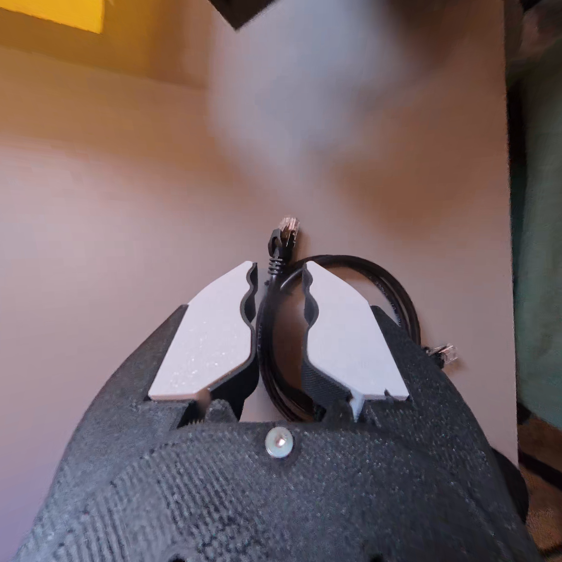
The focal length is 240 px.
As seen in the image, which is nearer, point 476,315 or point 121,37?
point 121,37

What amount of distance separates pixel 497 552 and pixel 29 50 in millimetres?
263

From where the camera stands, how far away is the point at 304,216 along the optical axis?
0.165 meters

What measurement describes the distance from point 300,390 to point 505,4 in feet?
1.629

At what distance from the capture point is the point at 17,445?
132 millimetres

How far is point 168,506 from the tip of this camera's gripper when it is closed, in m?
0.116

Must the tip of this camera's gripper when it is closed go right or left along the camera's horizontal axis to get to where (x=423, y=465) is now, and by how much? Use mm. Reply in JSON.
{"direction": "right", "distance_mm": 28}

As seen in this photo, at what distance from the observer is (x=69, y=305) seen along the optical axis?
0.448 feet

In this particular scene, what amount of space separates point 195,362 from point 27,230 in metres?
0.142

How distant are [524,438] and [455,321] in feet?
5.061

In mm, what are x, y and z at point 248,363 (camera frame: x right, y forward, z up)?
(-10, 71, -25)

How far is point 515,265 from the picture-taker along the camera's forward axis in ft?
0.661

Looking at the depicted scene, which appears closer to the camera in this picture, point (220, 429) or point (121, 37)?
point (220, 429)

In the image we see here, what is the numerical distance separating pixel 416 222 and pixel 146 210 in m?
0.191

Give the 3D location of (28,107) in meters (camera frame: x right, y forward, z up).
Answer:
(-0.141, 0.132, 0.097)

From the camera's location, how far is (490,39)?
0.635 ft

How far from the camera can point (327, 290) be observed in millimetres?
102

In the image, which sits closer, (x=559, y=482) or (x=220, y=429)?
(x=220, y=429)

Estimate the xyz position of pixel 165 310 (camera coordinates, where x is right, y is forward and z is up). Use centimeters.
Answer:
(-7.2, 14.7, -1.9)

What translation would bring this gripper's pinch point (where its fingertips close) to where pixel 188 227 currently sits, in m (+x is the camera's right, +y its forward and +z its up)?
(-0.058, 0.005, 0.025)

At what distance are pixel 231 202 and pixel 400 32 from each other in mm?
184

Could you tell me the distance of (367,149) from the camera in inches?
6.83

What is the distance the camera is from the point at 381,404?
0.061 meters

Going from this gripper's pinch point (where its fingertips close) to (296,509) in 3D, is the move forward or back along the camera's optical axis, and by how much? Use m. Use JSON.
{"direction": "back", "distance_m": 0.103}

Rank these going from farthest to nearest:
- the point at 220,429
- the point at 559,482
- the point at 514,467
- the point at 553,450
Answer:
the point at 553,450 → the point at 559,482 → the point at 514,467 → the point at 220,429

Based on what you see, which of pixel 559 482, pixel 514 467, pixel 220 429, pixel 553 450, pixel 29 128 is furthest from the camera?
pixel 553 450

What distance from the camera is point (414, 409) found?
0.197 feet
